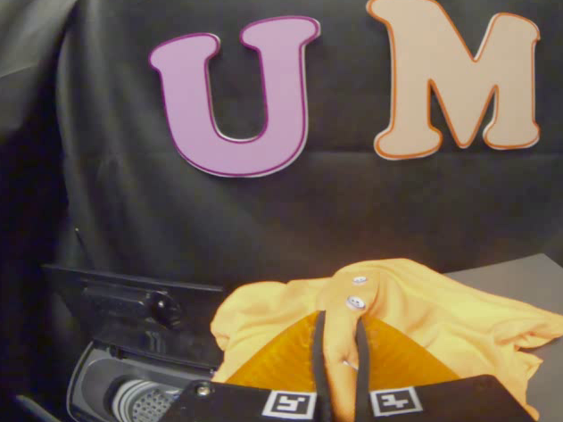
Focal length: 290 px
**How much farther from the viewer is the point at [169, 204] than the point at [540, 73]? Use millimeters.**
Approximately 259 mm

**Please compute the straight-line distance between the point at [315, 16] and the point at [169, 204]. Use millimeters.**
Approximately 452 mm

**Please report how much more distance separates the camera from the point at [117, 88] than from the point at [315, 16]. Use millimeters.**
Approximately 120 mm

**How far back from the lens is the point at [538, 51]? Use millimeters.**
Approximately 265 mm

**Camera distance of the point at [353, 179]? Use millimeters.**
Approximately 445 mm

